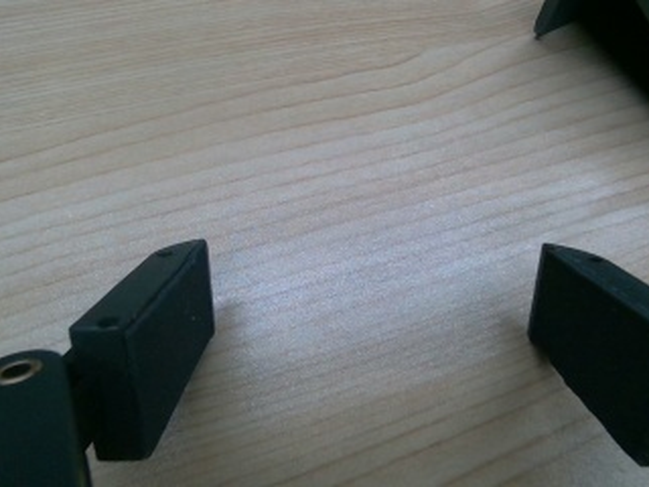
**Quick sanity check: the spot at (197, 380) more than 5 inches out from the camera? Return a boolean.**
False

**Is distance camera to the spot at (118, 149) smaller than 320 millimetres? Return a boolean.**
True

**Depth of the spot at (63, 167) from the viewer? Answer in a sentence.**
Measured from the camera, the spot at (63, 167) is 12.8 centimetres away.

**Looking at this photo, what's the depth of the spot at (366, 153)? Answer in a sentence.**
The distance between the lens and the spot at (366, 153) is 13.1 centimetres.

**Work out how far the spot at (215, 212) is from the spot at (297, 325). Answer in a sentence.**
The spot at (215, 212) and the spot at (297, 325) sit about 4.0 centimetres from each other.

